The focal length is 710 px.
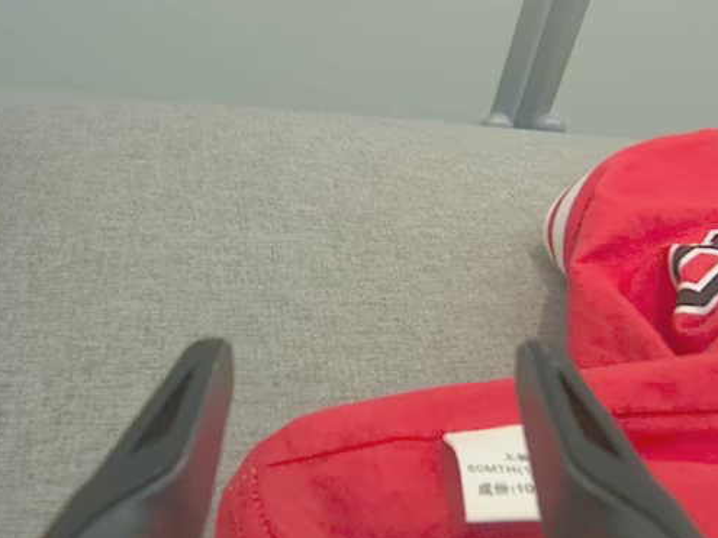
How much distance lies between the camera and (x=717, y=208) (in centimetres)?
24.4

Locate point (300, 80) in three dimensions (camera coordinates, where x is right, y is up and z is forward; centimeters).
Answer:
(-5.5, 18.1, 69.5)

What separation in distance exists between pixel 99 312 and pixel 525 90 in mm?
622

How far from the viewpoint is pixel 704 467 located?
0.15m

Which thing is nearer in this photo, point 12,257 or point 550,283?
point 12,257

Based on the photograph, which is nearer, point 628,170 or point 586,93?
point 628,170

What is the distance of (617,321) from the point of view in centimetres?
20.4

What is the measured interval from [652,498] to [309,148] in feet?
0.94

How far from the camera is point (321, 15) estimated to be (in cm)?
66.1

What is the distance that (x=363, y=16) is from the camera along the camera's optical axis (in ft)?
2.20

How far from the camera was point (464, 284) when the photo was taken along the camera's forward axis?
0.864 feet

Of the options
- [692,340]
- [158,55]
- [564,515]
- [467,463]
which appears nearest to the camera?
[564,515]

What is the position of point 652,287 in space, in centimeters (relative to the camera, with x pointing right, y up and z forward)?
(9.0, -0.6, 21.7)

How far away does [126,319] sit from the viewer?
0.721 ft

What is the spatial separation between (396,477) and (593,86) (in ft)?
2.33

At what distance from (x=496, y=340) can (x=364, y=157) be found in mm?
137

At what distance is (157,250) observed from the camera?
0.823 ft

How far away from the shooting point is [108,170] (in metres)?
0.29

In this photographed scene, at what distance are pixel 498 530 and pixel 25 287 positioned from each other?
0.17 meters

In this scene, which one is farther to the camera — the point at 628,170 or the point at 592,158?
the point at 592,158

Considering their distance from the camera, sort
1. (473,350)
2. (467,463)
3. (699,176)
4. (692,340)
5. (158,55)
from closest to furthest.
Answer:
1. (467,463)
2. (692,340)
3. (473,350)
4. (699,176)
5. (158,55)

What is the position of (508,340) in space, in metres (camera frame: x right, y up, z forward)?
(0.051, -0.024, 0.241)

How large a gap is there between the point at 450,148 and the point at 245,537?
0.27 metres
